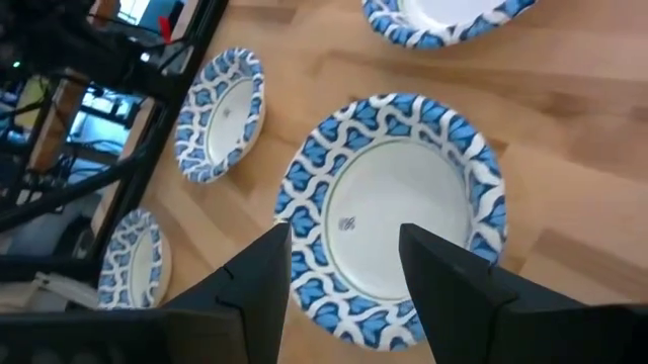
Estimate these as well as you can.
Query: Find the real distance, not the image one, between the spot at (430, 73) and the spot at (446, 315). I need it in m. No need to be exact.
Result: About 0.26 metres apart.
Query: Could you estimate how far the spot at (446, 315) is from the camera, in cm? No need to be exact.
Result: Roughly 8 centimetres.
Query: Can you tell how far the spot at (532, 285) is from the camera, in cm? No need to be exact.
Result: Maybe 7 centimetres.
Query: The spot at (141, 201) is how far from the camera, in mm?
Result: It's 592 millimetres away.
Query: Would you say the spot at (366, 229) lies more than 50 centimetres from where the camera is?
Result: No.
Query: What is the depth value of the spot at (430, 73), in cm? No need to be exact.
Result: I'd say 29 centimetres.
